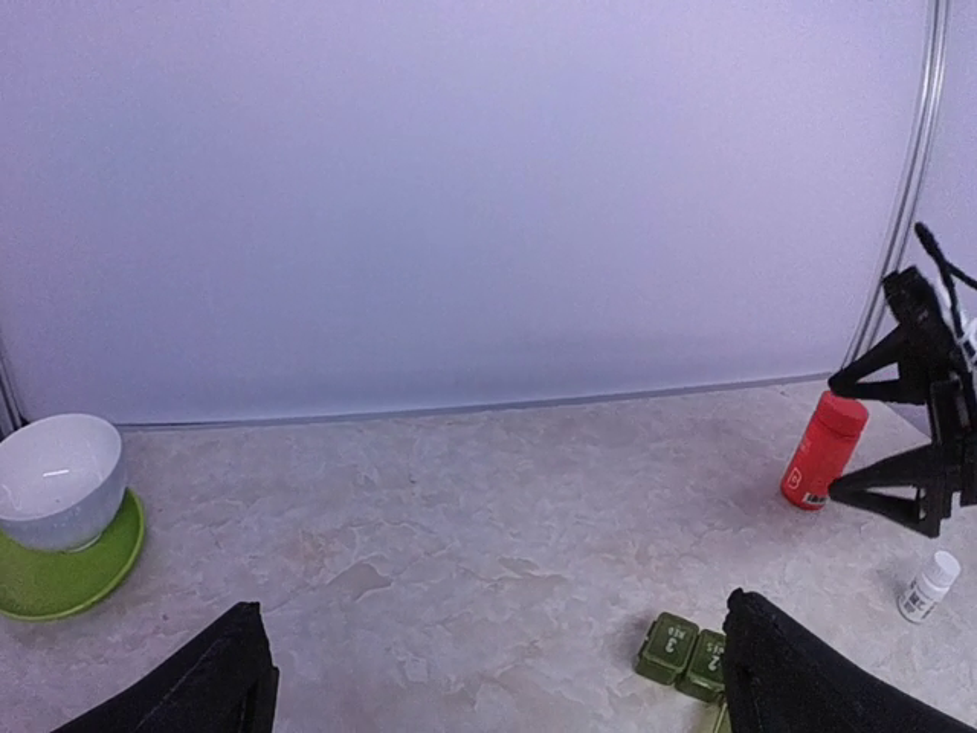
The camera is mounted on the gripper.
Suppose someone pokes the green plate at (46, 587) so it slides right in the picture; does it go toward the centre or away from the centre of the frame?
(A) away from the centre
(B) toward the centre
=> (B) toward the centre
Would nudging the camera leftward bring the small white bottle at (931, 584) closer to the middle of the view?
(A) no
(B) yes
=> (A) no
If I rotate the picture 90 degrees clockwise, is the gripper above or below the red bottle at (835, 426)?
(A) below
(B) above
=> (B) above
